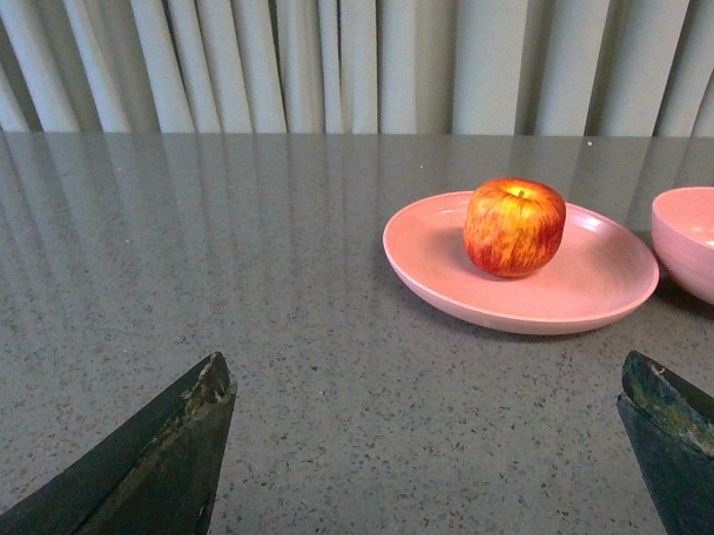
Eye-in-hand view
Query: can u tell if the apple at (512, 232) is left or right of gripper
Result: Right, that's it.
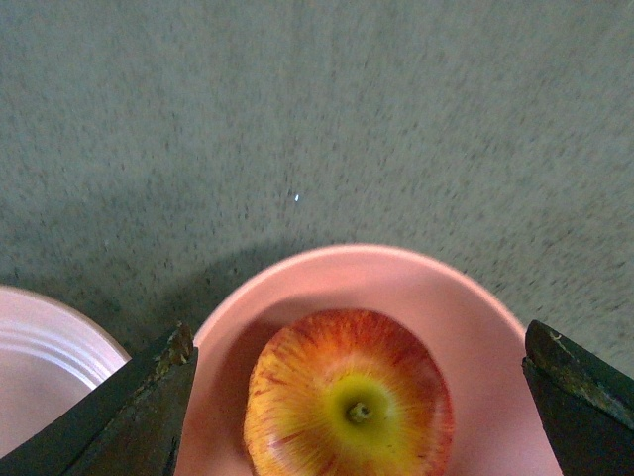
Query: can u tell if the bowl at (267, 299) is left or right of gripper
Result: Left, that's it.
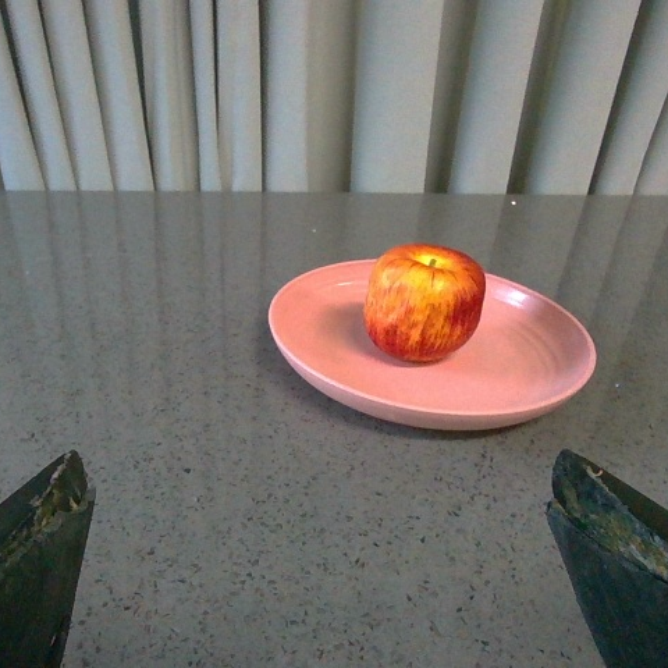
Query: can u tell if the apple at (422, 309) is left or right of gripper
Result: Right, that's it.
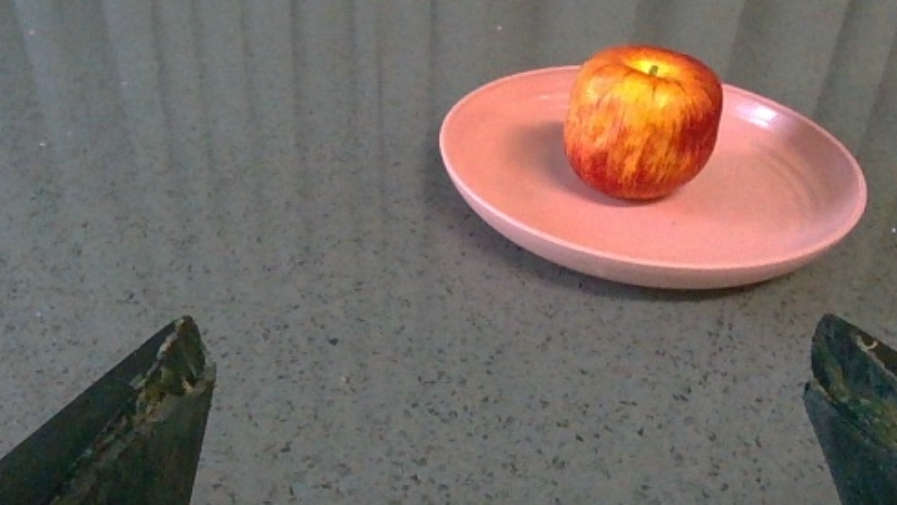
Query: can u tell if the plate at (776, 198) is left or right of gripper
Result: Right, that's it.
